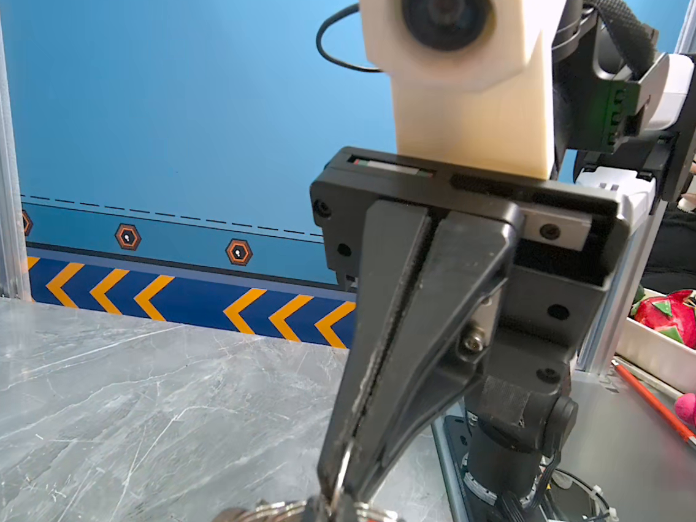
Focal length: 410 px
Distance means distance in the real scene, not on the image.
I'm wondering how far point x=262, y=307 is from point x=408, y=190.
24.0 in
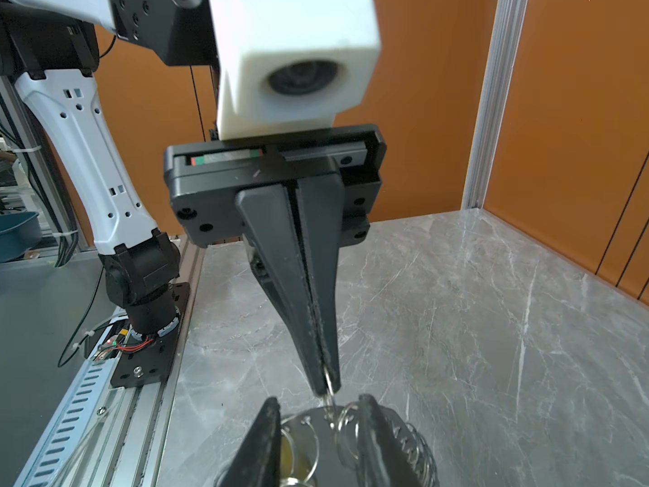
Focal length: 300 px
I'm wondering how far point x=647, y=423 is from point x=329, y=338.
17.2 in
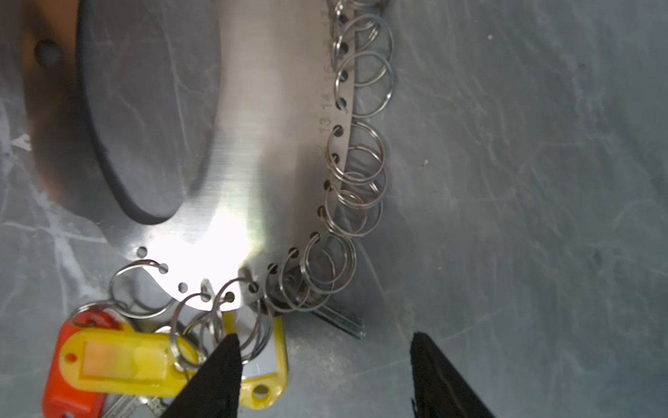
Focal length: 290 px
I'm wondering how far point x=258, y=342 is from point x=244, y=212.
1.9 in
